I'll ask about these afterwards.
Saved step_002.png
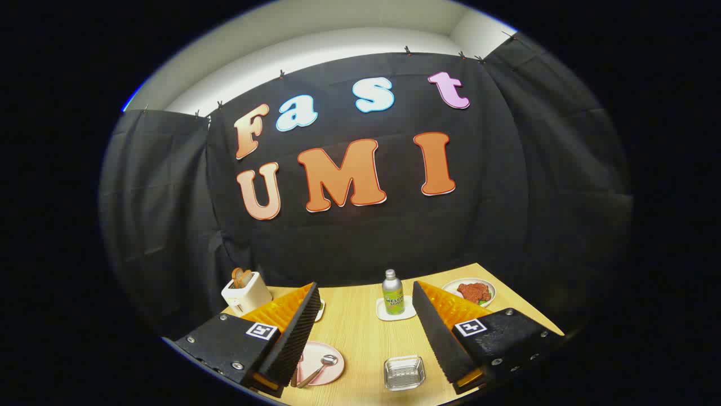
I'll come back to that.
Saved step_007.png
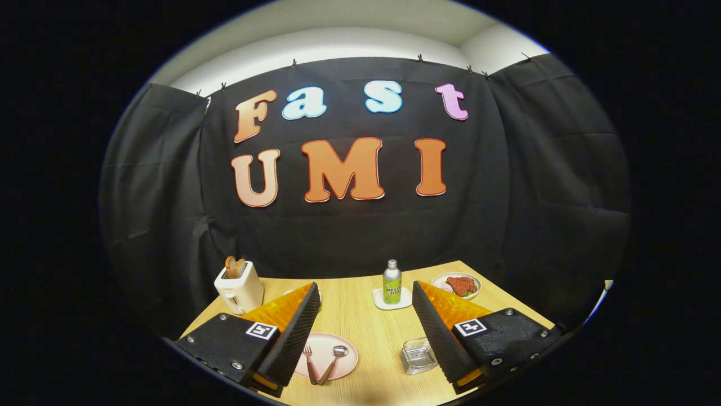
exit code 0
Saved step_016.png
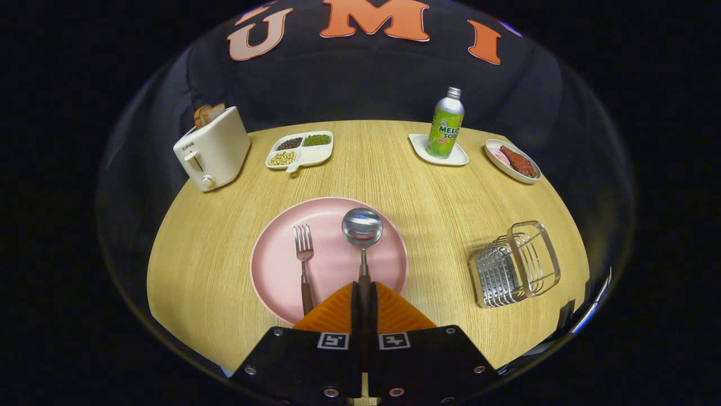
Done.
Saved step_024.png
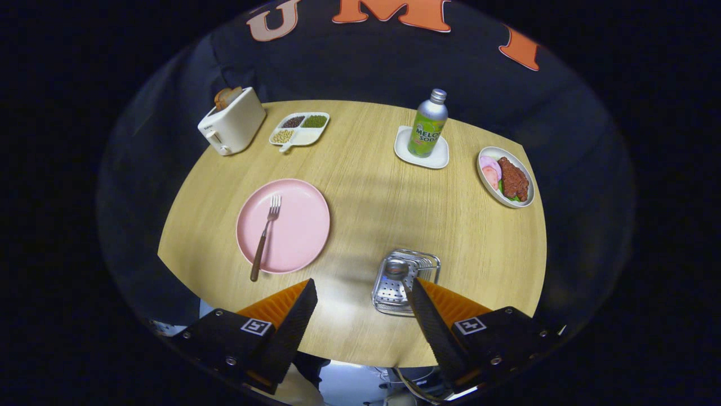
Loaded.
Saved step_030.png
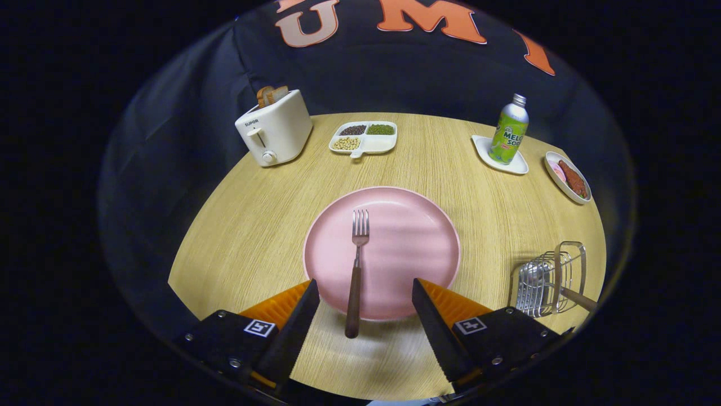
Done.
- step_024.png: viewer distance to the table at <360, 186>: 36.4 cm
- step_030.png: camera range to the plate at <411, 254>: 22.1 cm
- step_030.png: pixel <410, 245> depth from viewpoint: 22.9 cm
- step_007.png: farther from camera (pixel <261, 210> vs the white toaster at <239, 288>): pixel <261, 210>
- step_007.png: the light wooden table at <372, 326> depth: 42.8 cm
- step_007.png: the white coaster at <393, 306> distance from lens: 51.1 cm
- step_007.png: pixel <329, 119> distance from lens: 70.0 cm
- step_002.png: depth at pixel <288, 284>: 86.1 cm
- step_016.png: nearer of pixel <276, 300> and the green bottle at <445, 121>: pixel <276, 300>
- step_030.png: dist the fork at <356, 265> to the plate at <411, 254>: 7.0 cm
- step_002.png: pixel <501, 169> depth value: 67.4 cm
